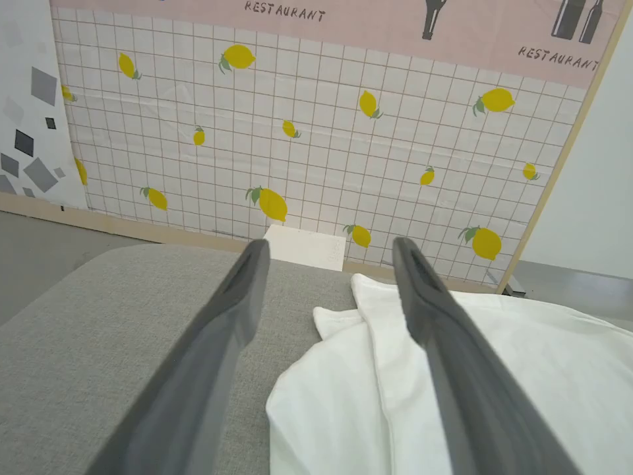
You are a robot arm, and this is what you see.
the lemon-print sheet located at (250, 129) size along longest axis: 1243 millimeters
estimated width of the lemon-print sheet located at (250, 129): 472 millimeters
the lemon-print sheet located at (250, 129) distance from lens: 828 millimeters
